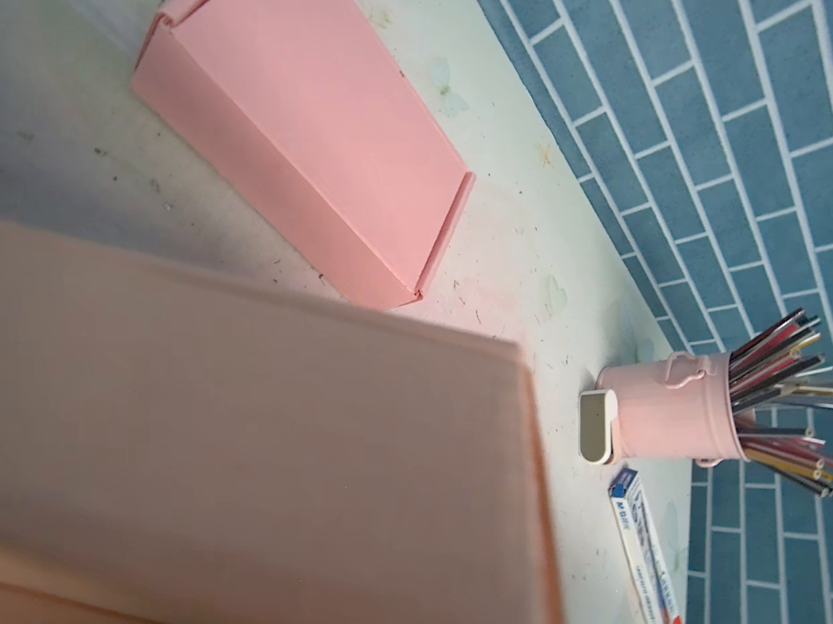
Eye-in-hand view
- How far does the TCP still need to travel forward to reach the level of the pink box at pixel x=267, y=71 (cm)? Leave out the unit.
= 16.2
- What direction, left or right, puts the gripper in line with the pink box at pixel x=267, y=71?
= left
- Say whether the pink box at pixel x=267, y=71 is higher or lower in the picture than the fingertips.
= higher
